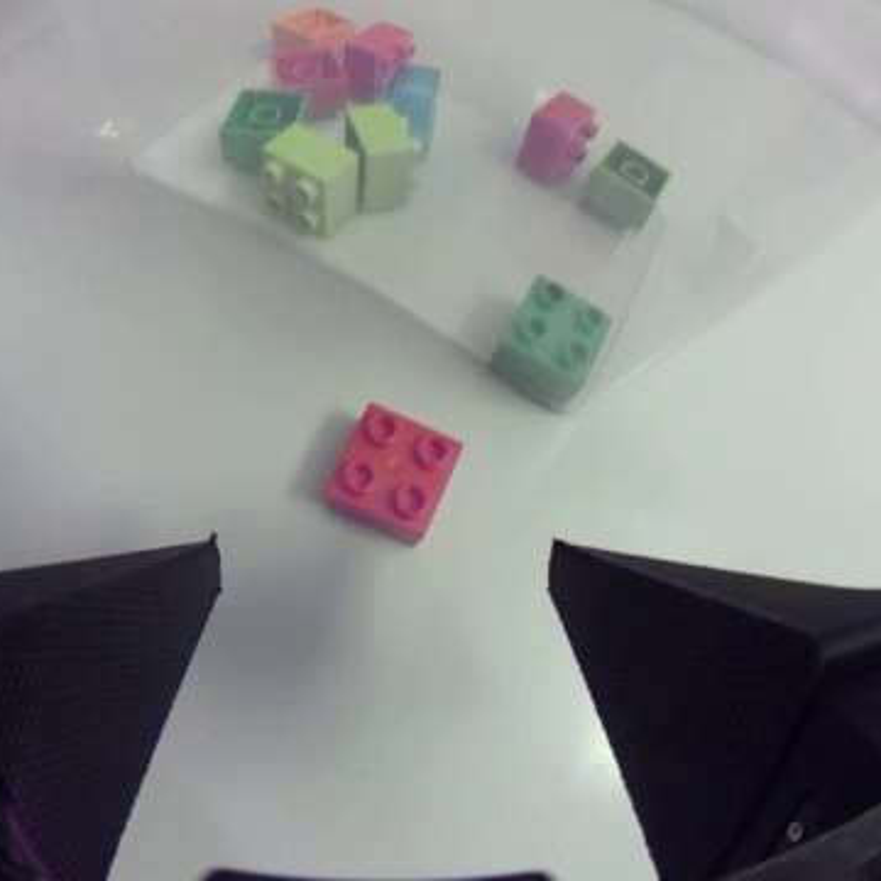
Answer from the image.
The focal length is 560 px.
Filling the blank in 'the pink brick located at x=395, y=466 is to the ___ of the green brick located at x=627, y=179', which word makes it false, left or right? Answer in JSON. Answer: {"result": "right"}
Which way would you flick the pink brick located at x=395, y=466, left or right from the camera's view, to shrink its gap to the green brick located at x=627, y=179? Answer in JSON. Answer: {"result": "right"}
